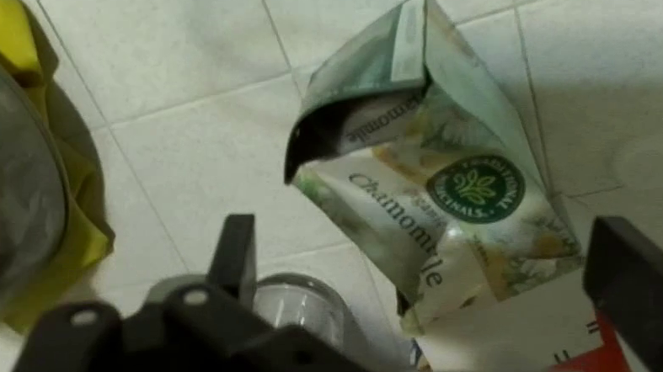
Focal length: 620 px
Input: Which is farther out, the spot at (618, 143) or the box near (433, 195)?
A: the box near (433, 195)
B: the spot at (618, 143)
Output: B
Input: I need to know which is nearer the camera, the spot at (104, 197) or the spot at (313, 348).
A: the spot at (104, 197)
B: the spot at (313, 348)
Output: B
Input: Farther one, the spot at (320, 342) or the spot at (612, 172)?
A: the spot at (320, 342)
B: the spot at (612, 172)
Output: B
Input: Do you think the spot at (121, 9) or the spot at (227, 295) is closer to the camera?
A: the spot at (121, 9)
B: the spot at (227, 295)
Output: B
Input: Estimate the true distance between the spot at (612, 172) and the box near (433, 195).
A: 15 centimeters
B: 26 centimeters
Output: A
